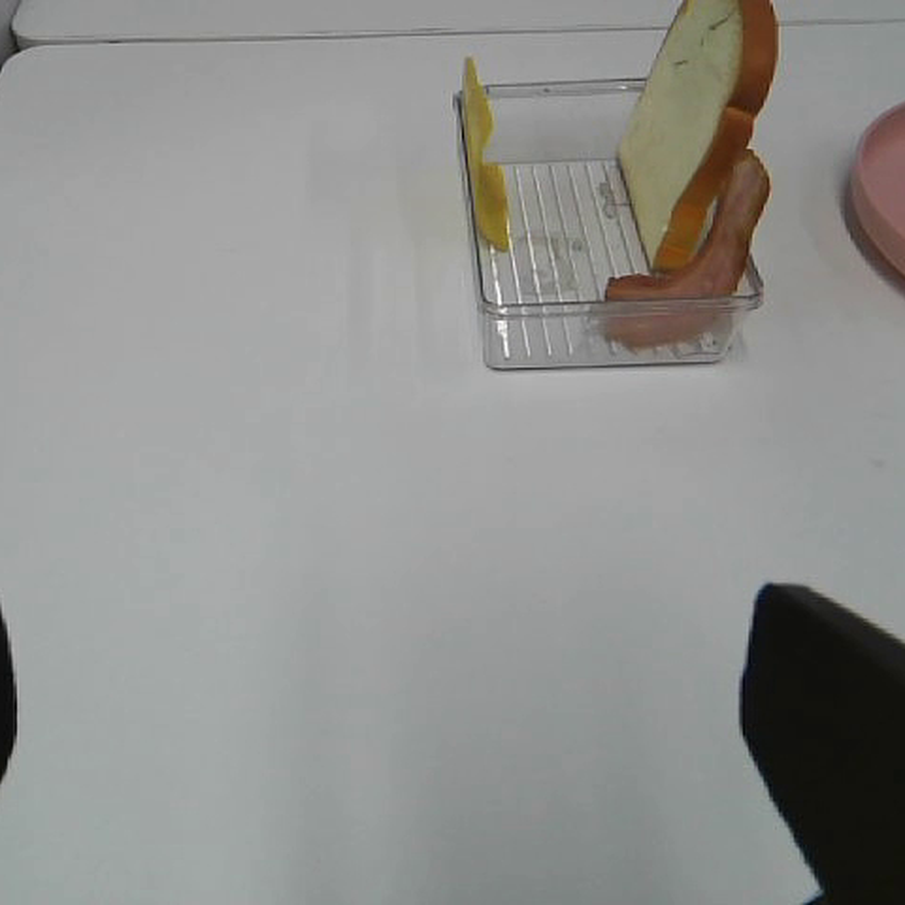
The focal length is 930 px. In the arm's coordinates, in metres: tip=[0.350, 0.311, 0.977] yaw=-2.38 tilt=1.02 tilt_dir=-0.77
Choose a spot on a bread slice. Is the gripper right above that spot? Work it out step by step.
Bread slice: pixel (689, 131)
Going straight down, the gripper lands: below the picture
Gap right in the picture ~ 0.155 m
Gap up in the picture ~ 0.359 m
Picture right, in the arm's axes = (cos(yaw), sin(yaw)) = (cos(-2.38), sin(-2.38)) = (-0.724, -0.690)
Picture up, in the arm's axes = (-sin(yaw), cos(yaw)) = (0.690, -0.724)
Move = gap right * picture right + gap up * picture up = 0.155 * (-0.724, -0.690) + 0.359 * (0.690, -0.724) = (0.135, -0.367) m
Target = tip + move = (0.350, 0.311) + (0.135, -0.367) = (0.485, -0.056) m
Distance to move = sqrt(0.135**2 + (-0.367)**2) = 0.391 m
Lined up (within 0.02 m)? 0.391 >= 0.02, so no
